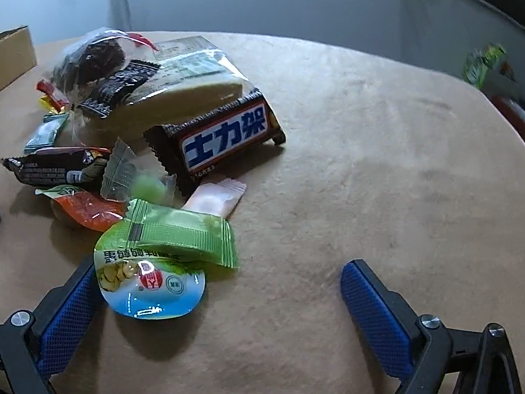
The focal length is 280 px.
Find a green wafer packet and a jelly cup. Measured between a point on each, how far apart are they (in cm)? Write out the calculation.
Green wafer packet: at (176, 234), depth ≈ 10.3 cm
Jelly cup: at (149, 284), depth ≈ 8.6 cm
Difference across the image ≈ 1.6 cm
Depth difference = 10.3 − 8.6 = 1.7 cm
Total distance = √(difference across the image² + depth difference²) = √(1.6² + 1.7²) = 2.3 cm
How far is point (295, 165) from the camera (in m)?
0.156
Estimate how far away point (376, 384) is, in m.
0.071
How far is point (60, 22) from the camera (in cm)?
51.1
